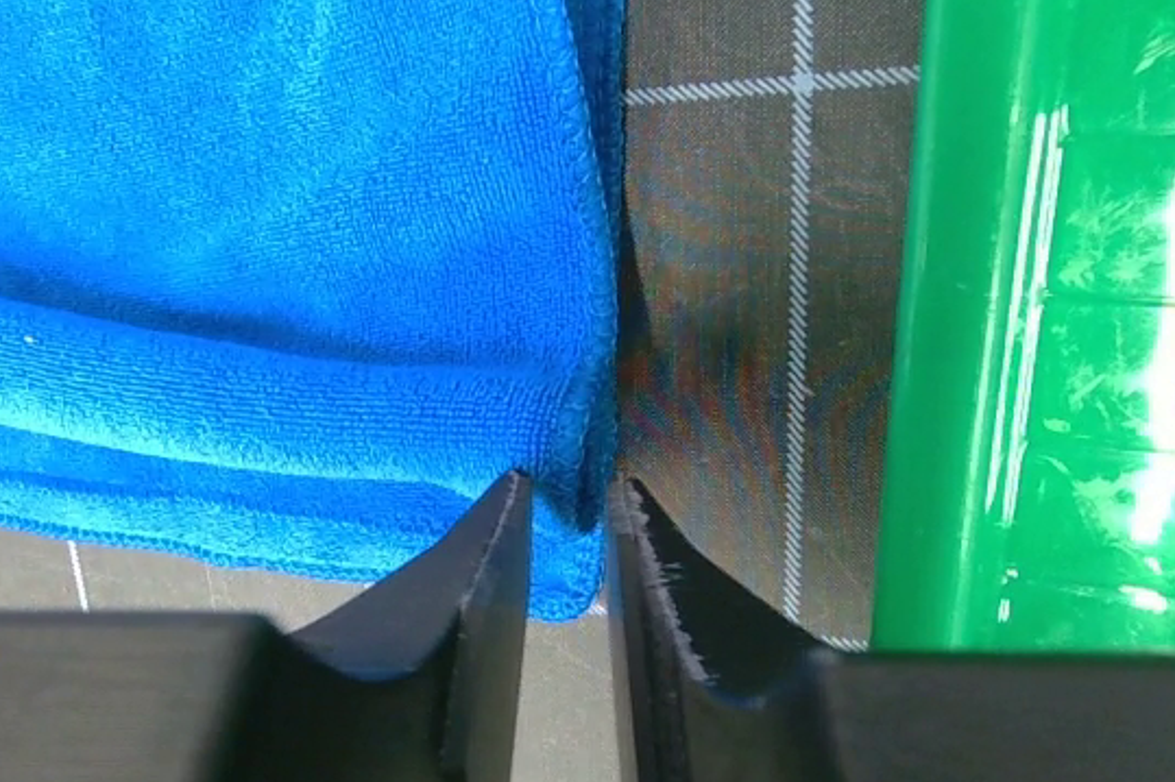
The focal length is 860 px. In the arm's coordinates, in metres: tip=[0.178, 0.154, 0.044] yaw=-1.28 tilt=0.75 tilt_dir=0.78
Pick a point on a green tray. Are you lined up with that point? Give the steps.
Green tray: at (1080, 497)
Spot straight below the gripper: (573, 496)
Error right in the image ≈ 0.082 m
Error up in the image ≈ 0.003 m
Image right, in the arm's axes = (cos(yaw), sin(yaw)) = (cos(-1.28), sin(-1.28)) = (0.287, -0.958)
Image up, in the arm's axes = (-sin(yaw), cos(yaw)) = (0.958, 0.287)
Move = error right * image right + error up * image up = 0.082 * (0.287, -0.958) + 0.003 * (0.958, 0.287) = (0.026, -0.078) m
Goal = tip + move = (0.178, 0.154) + (0.026, -0.078) = (0.204, 0.076) m
Length of the move = sqrt(0.026^2 + (-0.078)^2) = 0.082 m
Lined up (within 0.02 m)? 0.082 >= 0.02, so no
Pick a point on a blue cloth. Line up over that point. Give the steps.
Blue cloth: at (251, 160)
Spot straight below the gripper: (573, 496)
Error right in the image ≈ -0.083 m
Error up in the image ≈ 0.059 m
Image right, in the arm's axes = (cos(yaw), sin(yaw)) = (cos(-1.28), sin(-1.28)) = (0.287, -0.958)
Image up, in the arm's axes = (-sin(yaw), cos(yaw)) = (0.958, 0.287)
Move = error right * image right + error up * image up = -0.083 * (0.287, -0.958) + 0.059 * (0.958, 0.287) = (0.033, 0.096) m
Goal = tip + move = (0.178, 0.154) + (0.033, 0.096) = (0.211, 0.250) m
Length of the move = sqrt(0.033^2 + 0.096^2) = 0.102 m
Already lined up (within 0.02 m)? 0.102 >= 0.02, so no
